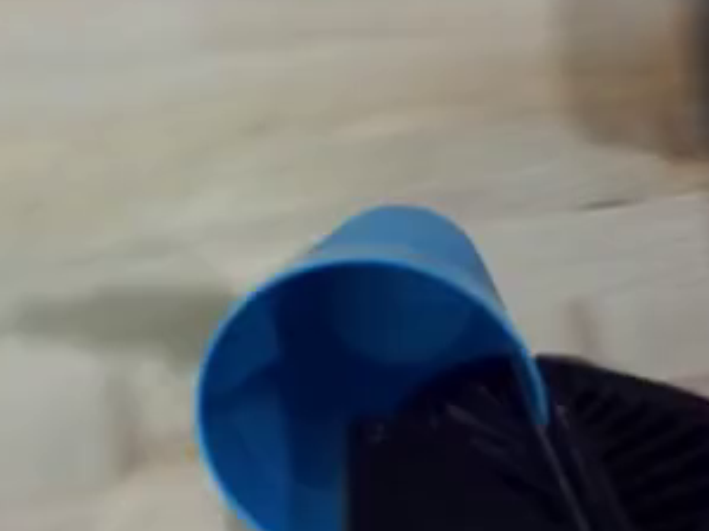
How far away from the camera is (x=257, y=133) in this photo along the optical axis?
1.371 feet

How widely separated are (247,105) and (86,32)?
82mm

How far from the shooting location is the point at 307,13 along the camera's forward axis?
43.3cm

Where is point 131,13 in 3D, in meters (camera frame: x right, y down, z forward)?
(-0.106, -0.119, 0.415)

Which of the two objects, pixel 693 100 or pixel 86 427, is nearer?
pixel 86 427

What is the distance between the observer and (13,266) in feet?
1.263

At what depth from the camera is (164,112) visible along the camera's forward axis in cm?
41.1

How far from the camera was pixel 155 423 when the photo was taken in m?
0.385

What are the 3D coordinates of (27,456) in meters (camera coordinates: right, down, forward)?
(-0.145, 0.084, 0.372)

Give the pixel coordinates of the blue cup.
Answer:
(345, 378)

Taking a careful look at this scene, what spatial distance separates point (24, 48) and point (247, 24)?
10.4 cm

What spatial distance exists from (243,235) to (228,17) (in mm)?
107

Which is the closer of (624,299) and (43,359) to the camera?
(43,359)

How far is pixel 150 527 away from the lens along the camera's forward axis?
1.236 ft

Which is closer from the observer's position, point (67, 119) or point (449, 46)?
point (67, 119)

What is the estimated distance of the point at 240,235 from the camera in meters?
0.408

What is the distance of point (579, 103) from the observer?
454mm

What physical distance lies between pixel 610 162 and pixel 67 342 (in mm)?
282
